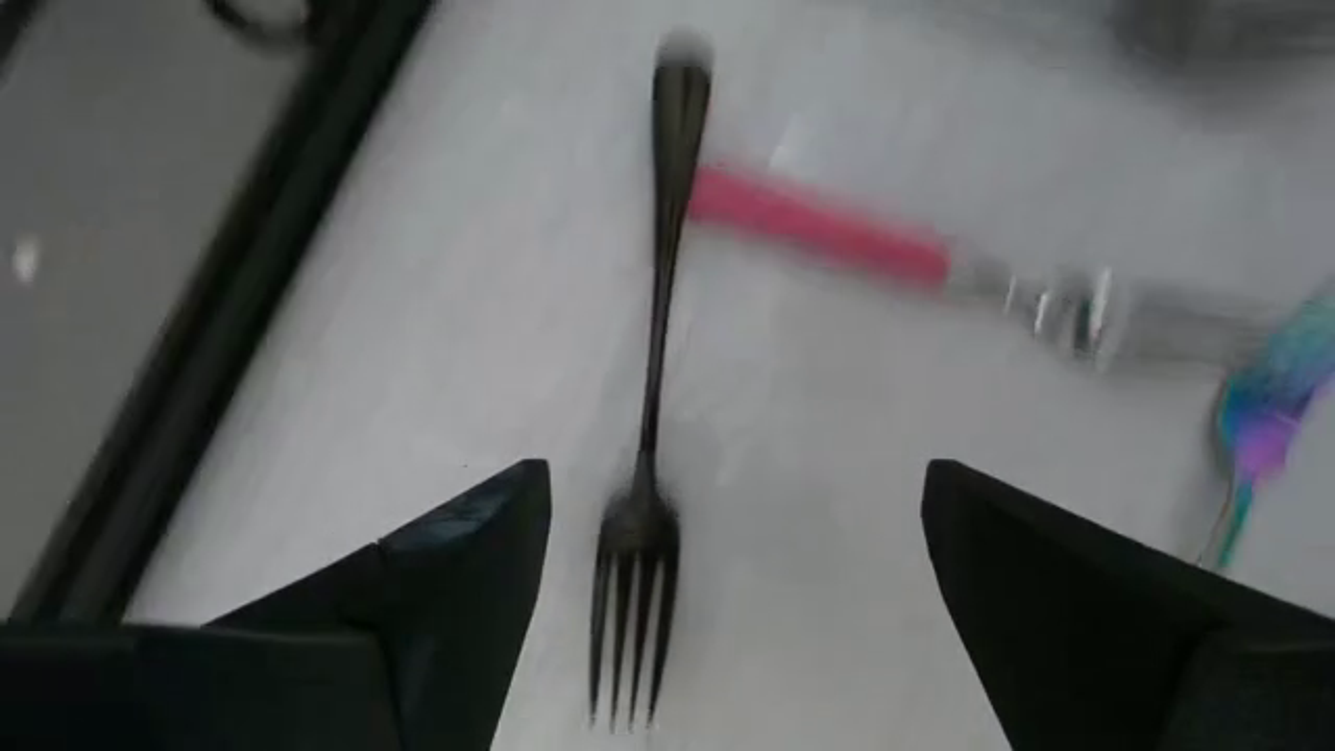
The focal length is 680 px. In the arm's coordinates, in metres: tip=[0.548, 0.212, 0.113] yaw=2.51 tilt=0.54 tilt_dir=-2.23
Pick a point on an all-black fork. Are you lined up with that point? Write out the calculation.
All-black fork: at (649, 451)
Where the gripper would land: (701, 506)
Offset right in the image ~ -0.016 m
Offset up in the image ~ 0.017 m
Image right, in the arm's axes = (cos(yaw), sin(yaw)) = (cos(2.51), sin(2.51)) = (-0.807, 0.590)
Image up, in the arm's axes = (-sin(yaw), cos(yaw)) = (-0.590, -0.807)
Move = offset right * image right + offset up * image up = -0.016 * (-0.807, 0.590) + 0.017 * (-0.590, -0.807) = (0.003, -0.023) m
Goal = tip + move = (0.548, 0.212) + (0.003, -0.023) = (0.551, 0.189) m
Length of the move = sqrt(0.003**2 + (-0.023)**2) = 0.023 m
Lined up (within 0.02 m)? 0.023 >= 0.02, so no
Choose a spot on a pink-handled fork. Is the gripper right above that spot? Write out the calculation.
Pink-handled fork: at (916, 263)
Where the gripper would land: (701, 506)
Offset right in the image ~ 0.071 m
Offset up in the image ~ 0.078 m
Image right, in the arm's axes = (cos(yaw), sin(yaw)) = (cos(2.51), sin(2.51)) = (-0.807, 0.590)
Image up, in the arm's axes = (-sin(yaw), cos(yaw)) = (-0.590, -0.807)
Move = offset right * image right + offset up * image up = 0.071 * (-0.807, 0.590) + 0.078 * (-0.590, -0.807) = (-0.103, -0.021) m
Goal = tip + move = (0.548, 0.212) + (-0.103, -0.021) = (0.445, 0.191) m
Length of the move = sqrt((-0.103)**2 + (-0.021)**2) = 0.105 m
Lined up (within 0.02 m)? 0.105 >= 0.02, so no
